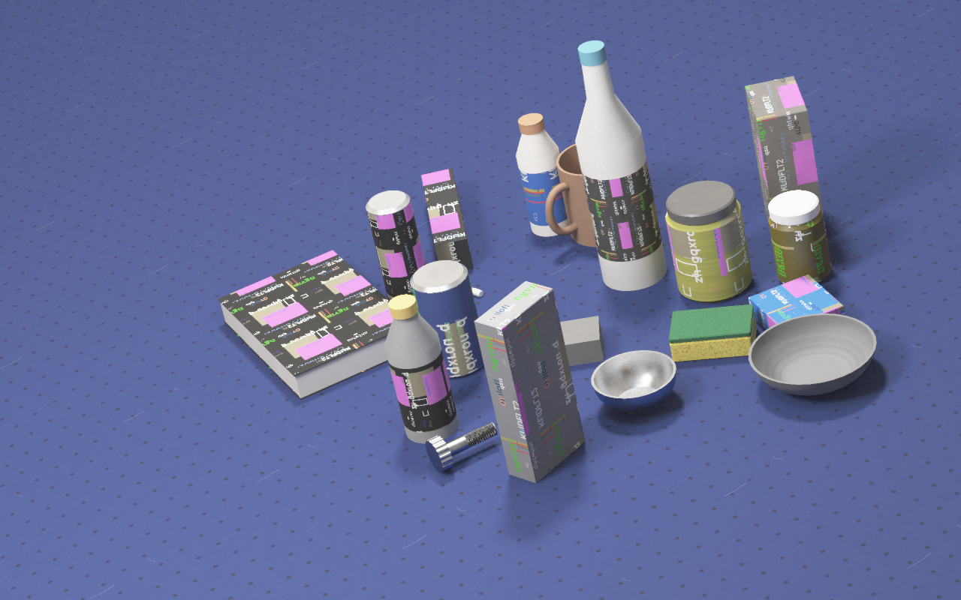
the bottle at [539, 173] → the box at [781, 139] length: 0.32 metres
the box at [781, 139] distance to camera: 3.33 metres
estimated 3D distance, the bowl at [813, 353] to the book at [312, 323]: 0.60 metres
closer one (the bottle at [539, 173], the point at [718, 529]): The point at [718, 529]
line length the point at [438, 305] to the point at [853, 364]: 0.46 metres
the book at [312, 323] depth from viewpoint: 3.40 metres
